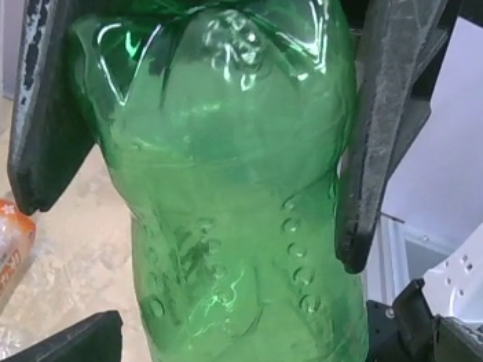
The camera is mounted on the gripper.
Find the depth of the green bottle at (x=218, y=102). Roughly is fine. Use a full sentence.
=> The range from the camera to the green bottle at (x=218, y=102) is 4 inches.
